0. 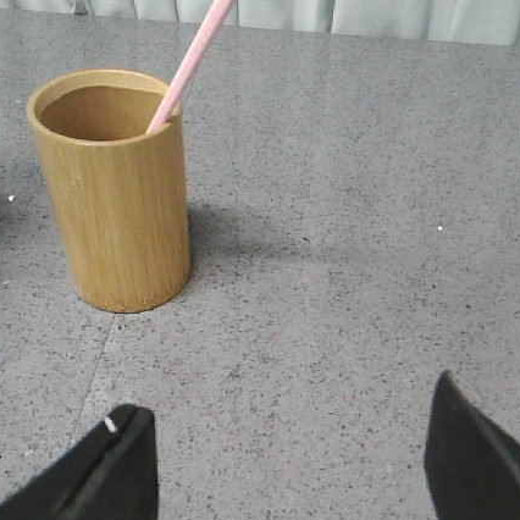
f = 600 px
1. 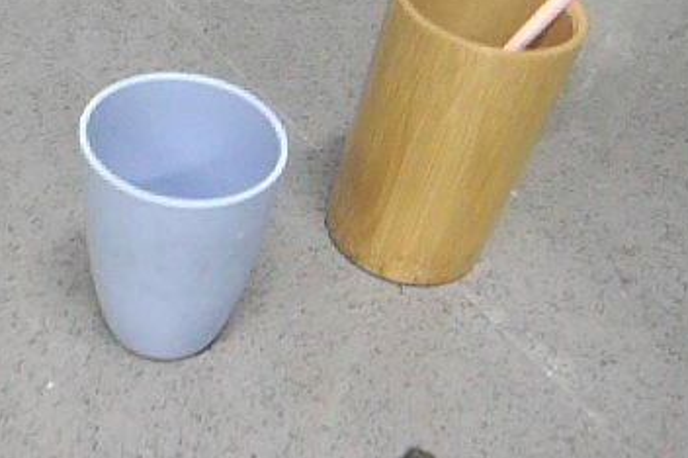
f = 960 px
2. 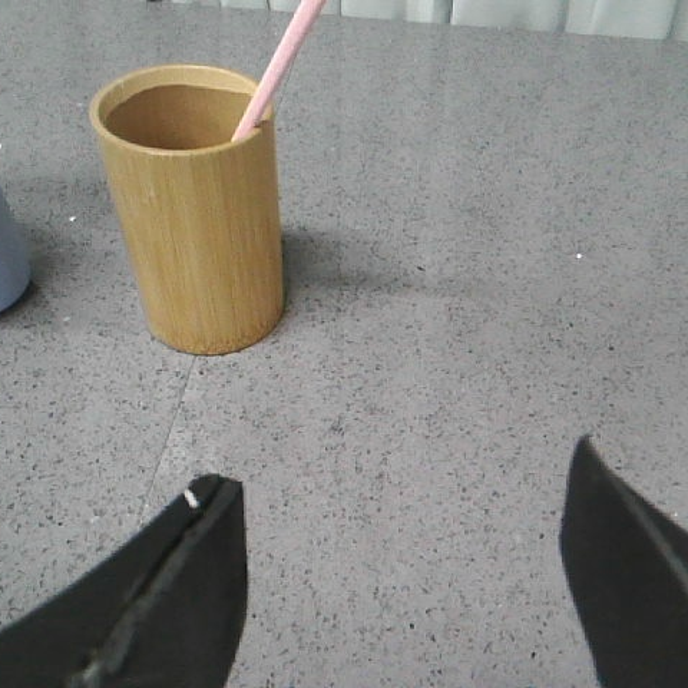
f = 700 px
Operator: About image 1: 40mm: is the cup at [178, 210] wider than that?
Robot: Yes.
